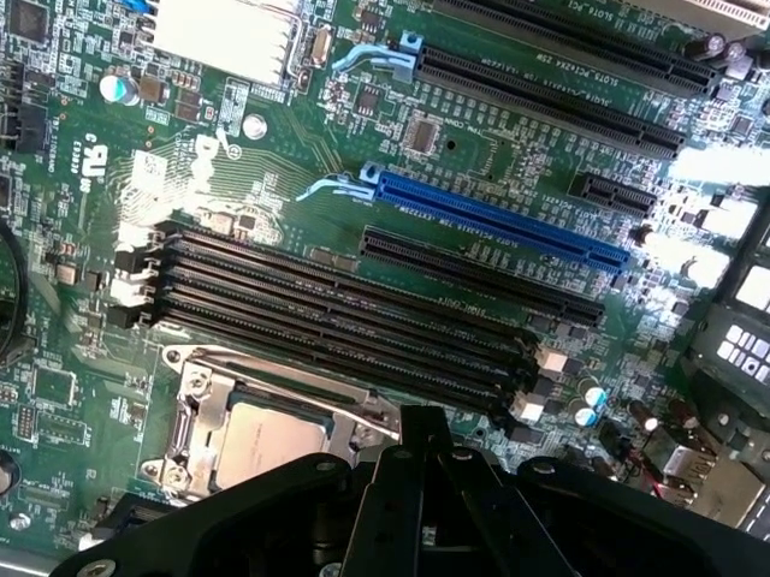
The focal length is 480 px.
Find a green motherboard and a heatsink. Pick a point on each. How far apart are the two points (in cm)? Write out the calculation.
Green motherboard: at (220, 150), depth ≈ 16.2 cm
Heatsink: at (242, 39), depth ≈ 14.5 cm
Gap in the image plane ≈ 3.2 cm
Depth gap = 16.2 − 14.5 = 1.7 cm
Distance = √(gap in the image plane² + depth gap²) = √(3.2² + 1.7²) = 3.6 cm
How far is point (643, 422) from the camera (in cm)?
17.8
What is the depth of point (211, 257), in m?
0.172
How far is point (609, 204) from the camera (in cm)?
15.6
